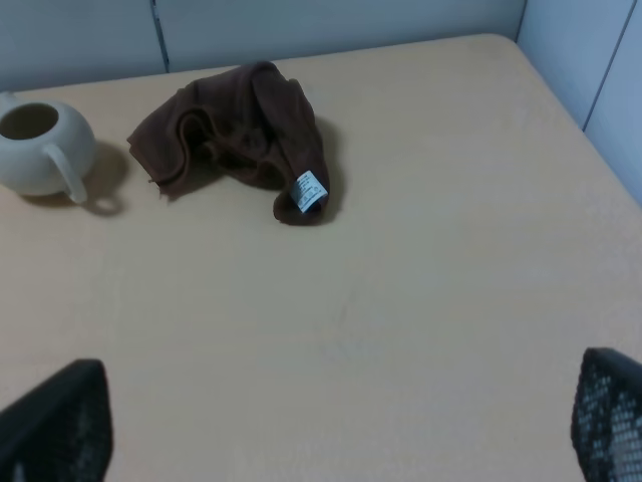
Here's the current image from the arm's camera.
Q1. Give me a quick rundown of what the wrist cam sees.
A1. A light tan tabletop with a crumpled dark brown cloth near the back edge and a pale rounded pot or cup with handles at the left. Blue-grey panels stand behind the table and on the right. Dark, textured gripper fingertips show at the lower left and right corners.

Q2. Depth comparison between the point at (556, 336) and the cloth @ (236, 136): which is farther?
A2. the cloth @ (236, 136)

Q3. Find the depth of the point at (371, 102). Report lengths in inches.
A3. about 24.3 inches

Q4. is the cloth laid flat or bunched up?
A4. It's bunched up in a loose, crumpled heap.

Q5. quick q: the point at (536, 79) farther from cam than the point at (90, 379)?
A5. yes

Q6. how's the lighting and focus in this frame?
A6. Dim, soft lighting; slightly soft focus

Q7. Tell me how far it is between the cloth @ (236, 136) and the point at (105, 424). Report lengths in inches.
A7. about 17.6 inches

